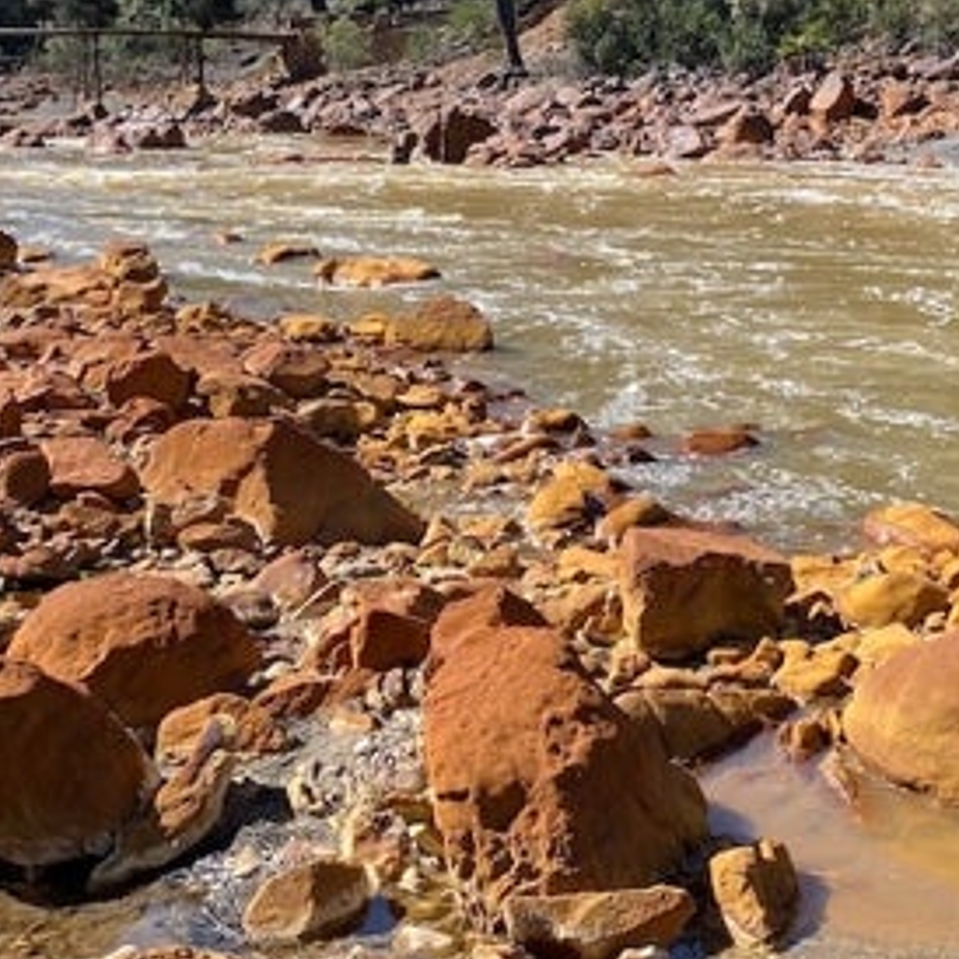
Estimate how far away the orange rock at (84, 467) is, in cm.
604.3
